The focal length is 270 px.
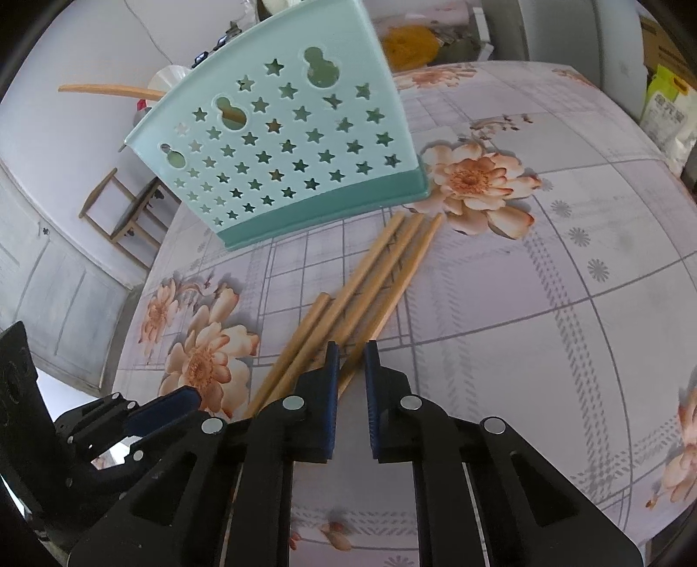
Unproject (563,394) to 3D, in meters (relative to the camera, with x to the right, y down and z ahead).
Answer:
(0.091, 0.047, 0.085)

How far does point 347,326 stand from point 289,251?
8.5cm

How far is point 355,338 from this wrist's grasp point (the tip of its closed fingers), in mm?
12

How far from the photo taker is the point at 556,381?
89mm

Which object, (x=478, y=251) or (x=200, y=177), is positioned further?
(x=200, y=177)

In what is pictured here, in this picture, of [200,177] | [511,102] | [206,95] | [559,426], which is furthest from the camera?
[511,102]

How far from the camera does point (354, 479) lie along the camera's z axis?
0.325 feet

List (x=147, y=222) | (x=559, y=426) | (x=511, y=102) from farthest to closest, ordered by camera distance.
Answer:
1. (x=147, y=222)
2. (x=511, y=102)
3. (x=559, y=426)

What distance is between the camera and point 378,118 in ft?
0.419

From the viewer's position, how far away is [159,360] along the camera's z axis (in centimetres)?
19.6

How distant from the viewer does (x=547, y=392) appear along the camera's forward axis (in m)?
0.089

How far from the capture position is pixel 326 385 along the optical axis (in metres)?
0.089

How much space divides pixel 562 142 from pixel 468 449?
243mm

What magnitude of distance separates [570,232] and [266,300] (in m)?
0.202

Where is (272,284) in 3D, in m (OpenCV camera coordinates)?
(-0.060, -0.002, 0.184)

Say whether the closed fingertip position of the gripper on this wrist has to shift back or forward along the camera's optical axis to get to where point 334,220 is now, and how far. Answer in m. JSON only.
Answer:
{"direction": "forward", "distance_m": 0.064}

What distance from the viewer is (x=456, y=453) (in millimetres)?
58

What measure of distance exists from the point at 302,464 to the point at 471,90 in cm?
39.9

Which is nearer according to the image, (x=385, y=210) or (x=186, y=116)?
(x=186, y=116)

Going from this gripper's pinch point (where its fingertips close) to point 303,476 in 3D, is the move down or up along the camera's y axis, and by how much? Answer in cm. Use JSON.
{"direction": "down", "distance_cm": 5.7}

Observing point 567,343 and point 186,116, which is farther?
point 186,116

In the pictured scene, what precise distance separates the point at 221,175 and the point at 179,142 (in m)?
0.041

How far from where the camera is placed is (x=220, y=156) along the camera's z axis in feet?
0.481

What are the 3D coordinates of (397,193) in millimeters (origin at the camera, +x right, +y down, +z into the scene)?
(28, -63, 172)

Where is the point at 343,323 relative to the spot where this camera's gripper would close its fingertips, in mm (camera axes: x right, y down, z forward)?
(-8, -17, 11)

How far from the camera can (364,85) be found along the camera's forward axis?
0.109m

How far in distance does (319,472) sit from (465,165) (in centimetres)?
22.0
